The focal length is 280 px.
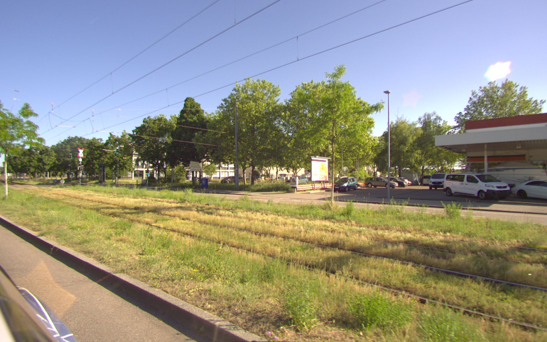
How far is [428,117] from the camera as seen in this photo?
53.9 meters

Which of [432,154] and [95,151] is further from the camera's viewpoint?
[95,151]

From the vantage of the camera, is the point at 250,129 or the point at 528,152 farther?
the point at 250,129

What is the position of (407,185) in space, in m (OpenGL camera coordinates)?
(20.37, -2.27, -41.80)

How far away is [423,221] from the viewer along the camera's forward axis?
9.80 metres

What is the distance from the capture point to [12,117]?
55.2ft

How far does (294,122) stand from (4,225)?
29.6m

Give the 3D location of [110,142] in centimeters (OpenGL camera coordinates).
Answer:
(-3785, 649, -6798)

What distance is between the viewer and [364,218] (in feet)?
33.1

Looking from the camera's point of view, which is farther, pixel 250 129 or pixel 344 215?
pixel 250 129

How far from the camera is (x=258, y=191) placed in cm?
3392

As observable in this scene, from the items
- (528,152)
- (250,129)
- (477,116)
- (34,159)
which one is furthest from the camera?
(34,159)

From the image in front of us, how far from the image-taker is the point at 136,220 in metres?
11.0

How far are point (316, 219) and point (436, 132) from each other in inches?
2096

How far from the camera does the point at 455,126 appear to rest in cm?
5552

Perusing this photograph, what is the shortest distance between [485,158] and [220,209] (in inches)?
917

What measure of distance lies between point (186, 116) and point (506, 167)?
131ft

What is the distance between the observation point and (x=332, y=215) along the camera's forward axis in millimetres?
11770

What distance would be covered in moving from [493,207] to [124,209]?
21.5 m

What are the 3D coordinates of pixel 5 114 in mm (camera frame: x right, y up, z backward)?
(-15767, 3238, -16972)

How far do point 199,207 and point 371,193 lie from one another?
75.6 ft

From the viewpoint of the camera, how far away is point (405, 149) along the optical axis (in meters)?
49.7

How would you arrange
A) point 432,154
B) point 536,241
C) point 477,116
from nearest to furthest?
point 536,241, point 432,154, point 477,116
